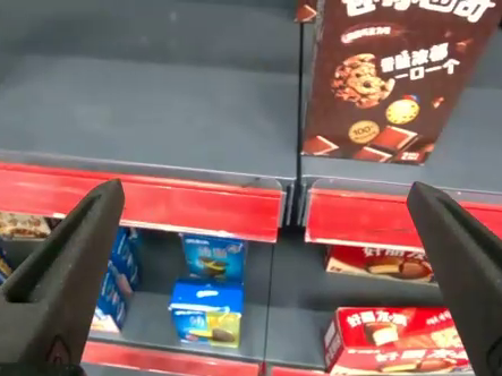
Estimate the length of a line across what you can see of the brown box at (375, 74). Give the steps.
True size ≈ 8.9 cm
Endpoints: (314, 68), (465, 83)
Size in the image = √((465 - 314)² + (83 - 68)²) = 152 px
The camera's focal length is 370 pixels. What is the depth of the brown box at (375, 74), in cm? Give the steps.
Depth = focal length · true size / size in the image = 370 · 8.9 / 152 = 21.7 cm
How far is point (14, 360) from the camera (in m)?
0.064
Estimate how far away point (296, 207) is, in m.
0.273
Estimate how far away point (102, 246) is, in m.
0.105
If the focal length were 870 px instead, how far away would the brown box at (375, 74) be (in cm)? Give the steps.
Depth = focal length · true size / size in the image = 870 · 8.9 / 152 = 50.9 cm
